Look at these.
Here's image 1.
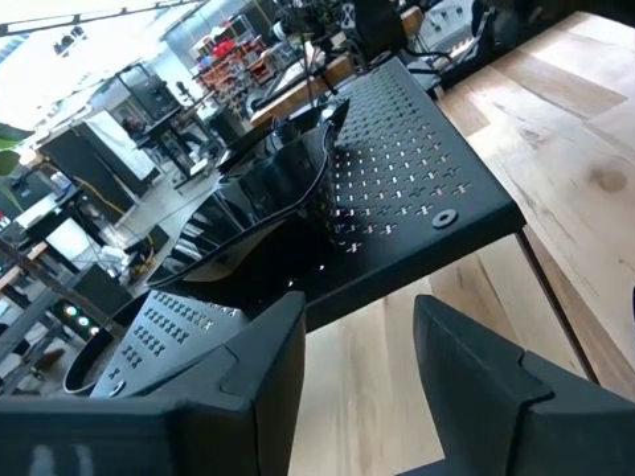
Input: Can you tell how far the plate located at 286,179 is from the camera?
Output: 9.2 inches
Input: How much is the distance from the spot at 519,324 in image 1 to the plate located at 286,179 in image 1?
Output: 7.0 inches
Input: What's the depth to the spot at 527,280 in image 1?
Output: 11.8 inches
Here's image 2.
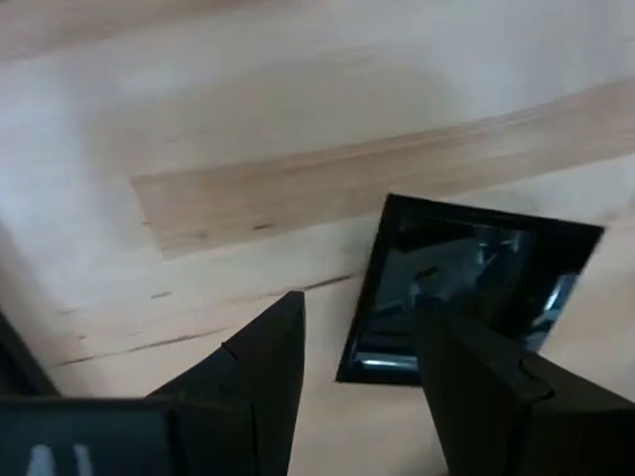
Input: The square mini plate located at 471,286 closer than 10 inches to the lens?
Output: yes
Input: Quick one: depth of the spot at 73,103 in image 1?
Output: 183.5 inches
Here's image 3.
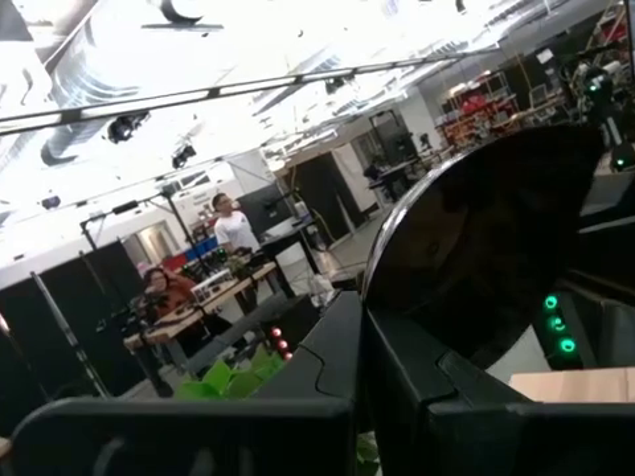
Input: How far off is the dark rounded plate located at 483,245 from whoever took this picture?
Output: 4.8 inches
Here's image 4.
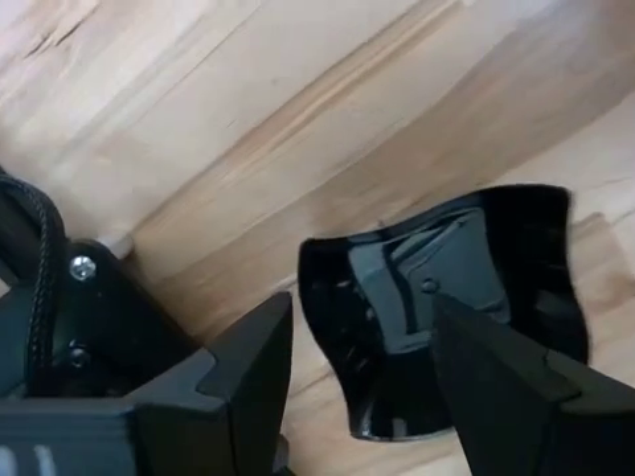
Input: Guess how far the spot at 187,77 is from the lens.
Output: 6.1 inches
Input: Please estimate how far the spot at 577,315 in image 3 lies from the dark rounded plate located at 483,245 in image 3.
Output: 81.2 inches
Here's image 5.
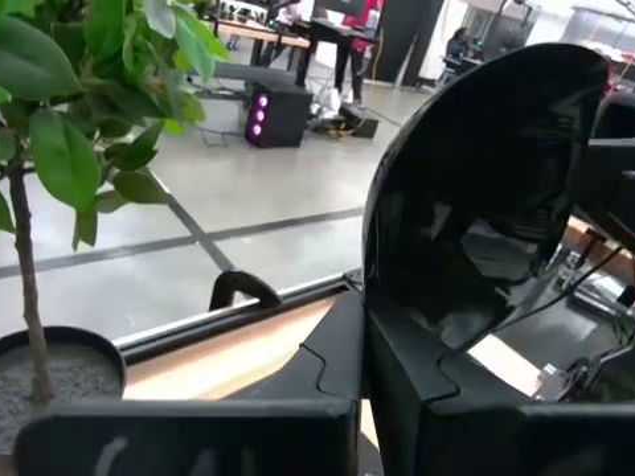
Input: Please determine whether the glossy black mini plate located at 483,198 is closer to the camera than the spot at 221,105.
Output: yes
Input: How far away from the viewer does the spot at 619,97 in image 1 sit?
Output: 15.6 inches
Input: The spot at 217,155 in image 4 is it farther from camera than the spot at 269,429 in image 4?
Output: yes
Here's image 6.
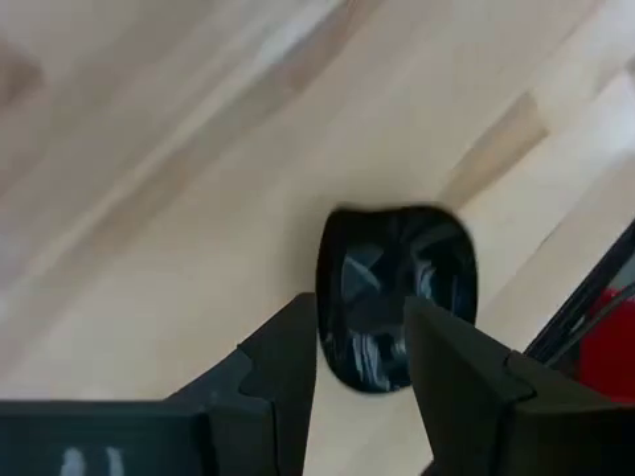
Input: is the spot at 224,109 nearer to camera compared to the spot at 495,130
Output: yes
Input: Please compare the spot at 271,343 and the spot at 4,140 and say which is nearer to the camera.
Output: the spot at 271,343
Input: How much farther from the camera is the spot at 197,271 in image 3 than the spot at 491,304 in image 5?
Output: 148.0 inches
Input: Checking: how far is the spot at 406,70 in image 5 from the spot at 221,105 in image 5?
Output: 93.6 inches
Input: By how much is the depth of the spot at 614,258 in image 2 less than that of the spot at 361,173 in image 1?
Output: 3.8 inches
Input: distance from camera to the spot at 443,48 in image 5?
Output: 197.7 inches
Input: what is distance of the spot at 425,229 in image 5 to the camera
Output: 5.0 inches
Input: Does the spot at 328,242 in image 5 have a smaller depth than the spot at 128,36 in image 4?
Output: no
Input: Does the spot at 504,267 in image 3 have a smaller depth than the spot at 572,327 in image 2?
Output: yes
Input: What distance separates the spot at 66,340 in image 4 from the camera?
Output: 6.3 inches
